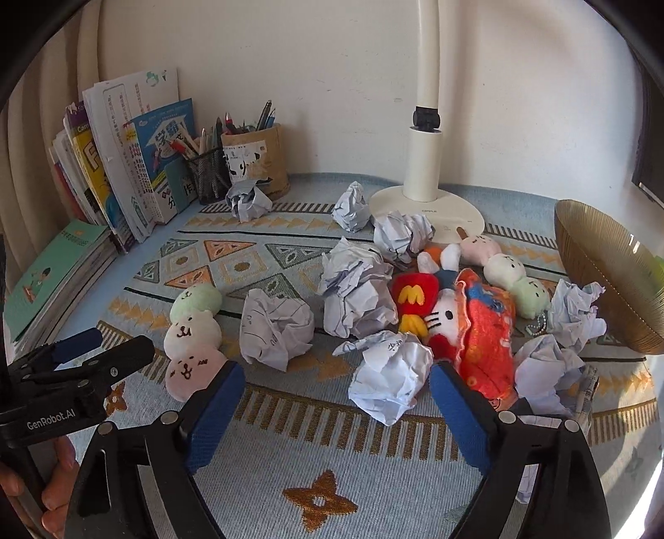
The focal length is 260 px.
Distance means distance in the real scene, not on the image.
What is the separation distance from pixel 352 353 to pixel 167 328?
0.183m

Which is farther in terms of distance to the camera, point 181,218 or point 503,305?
point 181,218

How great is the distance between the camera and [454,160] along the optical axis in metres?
0.335

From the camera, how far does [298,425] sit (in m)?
0.153

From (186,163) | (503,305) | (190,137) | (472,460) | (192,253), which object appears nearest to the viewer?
(472,460)

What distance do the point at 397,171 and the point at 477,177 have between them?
135mm

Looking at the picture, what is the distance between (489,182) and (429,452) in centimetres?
40.3

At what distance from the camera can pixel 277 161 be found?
0.349 metres

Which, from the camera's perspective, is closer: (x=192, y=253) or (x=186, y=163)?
(x=192, y=253)

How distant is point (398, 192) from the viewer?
0.341 meters

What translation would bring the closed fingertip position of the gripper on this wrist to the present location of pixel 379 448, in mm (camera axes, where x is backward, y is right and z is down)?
(-10, 27, 61)

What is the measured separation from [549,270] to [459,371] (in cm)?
24.4

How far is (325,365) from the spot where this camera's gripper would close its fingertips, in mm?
58

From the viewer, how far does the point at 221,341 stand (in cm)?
19.8

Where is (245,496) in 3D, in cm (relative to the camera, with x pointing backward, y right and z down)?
(-11.7, -5.6, 12.8)

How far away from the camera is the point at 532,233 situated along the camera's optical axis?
29.6 centimetres

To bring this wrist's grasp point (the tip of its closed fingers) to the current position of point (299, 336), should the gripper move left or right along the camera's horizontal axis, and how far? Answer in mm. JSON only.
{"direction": "left", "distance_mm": 26}

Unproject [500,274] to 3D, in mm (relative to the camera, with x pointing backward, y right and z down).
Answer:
(-205, 156, -18)

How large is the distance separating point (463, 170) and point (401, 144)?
0.355 feet

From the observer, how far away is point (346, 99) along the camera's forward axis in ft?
1.011

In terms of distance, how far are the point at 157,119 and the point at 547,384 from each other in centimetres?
57.0

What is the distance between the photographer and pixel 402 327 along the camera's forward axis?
17.8 cm

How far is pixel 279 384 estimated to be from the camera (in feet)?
0.574

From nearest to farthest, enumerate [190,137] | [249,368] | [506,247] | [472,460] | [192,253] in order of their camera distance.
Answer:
[472,460] → [249,368] → [506,247] → [192,253] → [190,137]

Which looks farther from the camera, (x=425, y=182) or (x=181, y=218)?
(x=181, y=218)

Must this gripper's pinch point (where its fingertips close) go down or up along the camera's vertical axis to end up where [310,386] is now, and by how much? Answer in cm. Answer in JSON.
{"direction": "down", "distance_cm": 2.9}

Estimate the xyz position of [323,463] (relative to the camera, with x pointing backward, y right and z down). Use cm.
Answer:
(-13.4, -0.8, 10.6)
